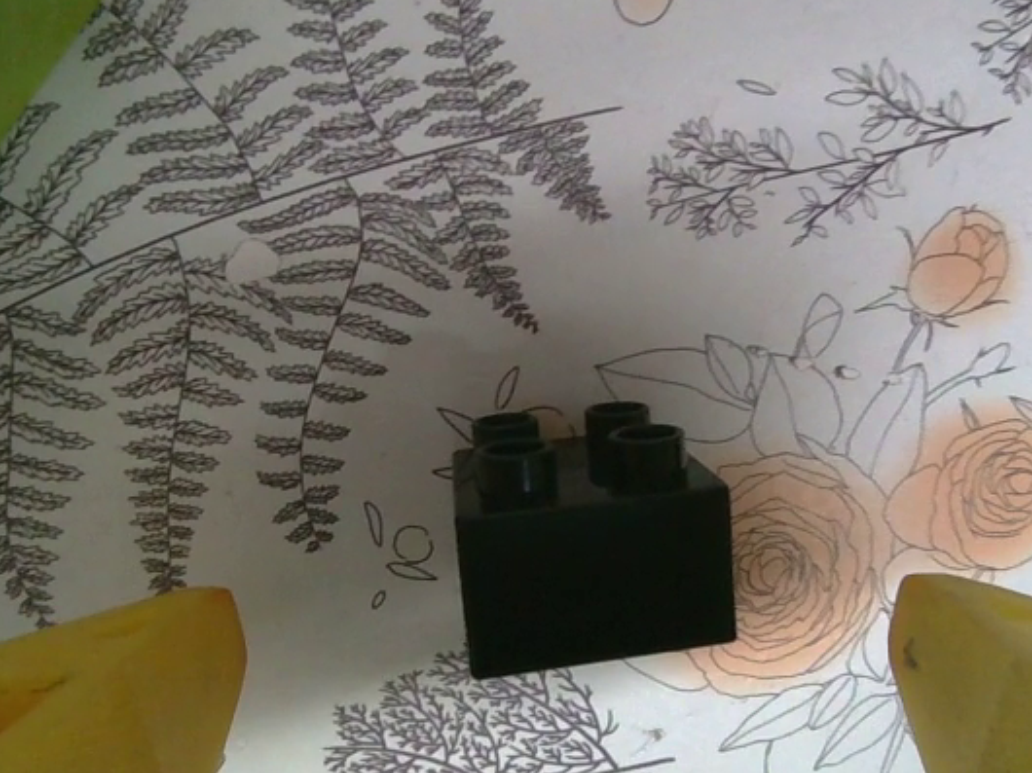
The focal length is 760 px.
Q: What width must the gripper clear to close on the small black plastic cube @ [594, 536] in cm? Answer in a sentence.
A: It's about 3.1 cm across.
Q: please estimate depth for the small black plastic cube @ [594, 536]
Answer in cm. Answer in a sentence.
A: I'd say 8.5 cm.
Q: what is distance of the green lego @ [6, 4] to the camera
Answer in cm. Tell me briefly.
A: 8.7 cm from the camera.
